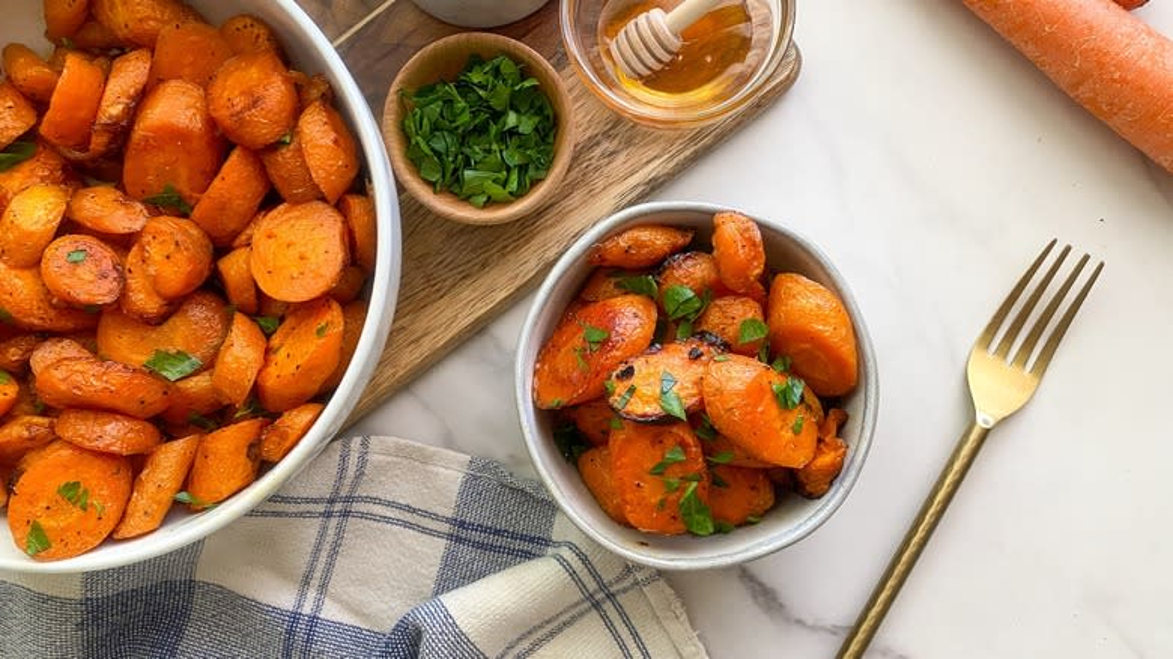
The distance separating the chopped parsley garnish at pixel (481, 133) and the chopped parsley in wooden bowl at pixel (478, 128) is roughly 0.2 cm.
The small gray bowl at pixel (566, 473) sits 55.9 cm from the camera.
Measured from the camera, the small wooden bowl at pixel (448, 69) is 58.4 cm away.
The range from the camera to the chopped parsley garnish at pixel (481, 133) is 58.2 cm.
